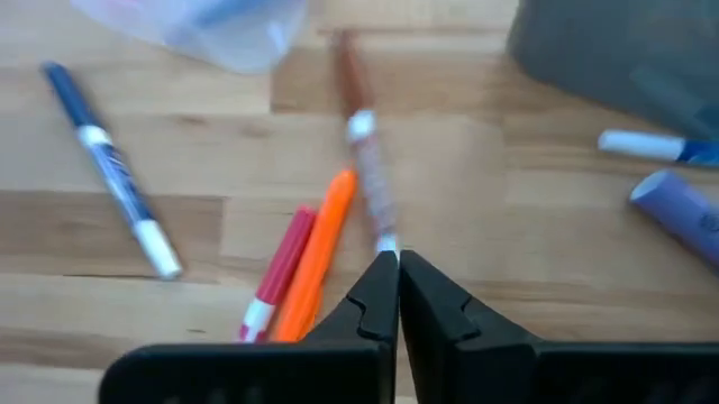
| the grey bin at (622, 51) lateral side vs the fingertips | right |
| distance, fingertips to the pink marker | 7.7 cm |
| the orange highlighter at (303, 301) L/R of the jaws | left |
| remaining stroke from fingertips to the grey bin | 9.0 cm |
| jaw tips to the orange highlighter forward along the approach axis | 4.2 cm |
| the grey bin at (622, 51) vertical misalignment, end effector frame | up by 6.3 cm |
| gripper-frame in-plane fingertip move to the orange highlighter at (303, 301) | left by 3.8 cm; down by 4.4 cm |
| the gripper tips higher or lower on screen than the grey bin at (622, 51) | lower |
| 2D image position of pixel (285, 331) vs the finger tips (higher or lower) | lower |
